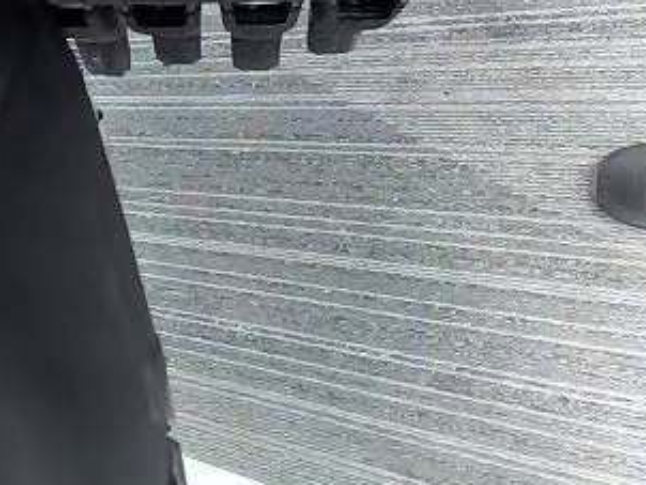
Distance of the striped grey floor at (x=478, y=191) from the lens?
Around 0.630m.
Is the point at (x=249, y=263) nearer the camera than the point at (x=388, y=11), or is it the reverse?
The closer one is the point at (x=388, y=11).
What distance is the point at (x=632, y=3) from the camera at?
The camera is 0.566m from the point at (x=632, y=3).
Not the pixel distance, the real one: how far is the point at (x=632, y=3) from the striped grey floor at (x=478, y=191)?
I get 0.197m.
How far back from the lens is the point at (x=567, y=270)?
Somewhere near 0.614m.
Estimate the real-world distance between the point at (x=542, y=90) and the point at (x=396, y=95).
Estimated: 0.127m.
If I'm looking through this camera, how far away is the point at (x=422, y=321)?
Roughly 0.666m.
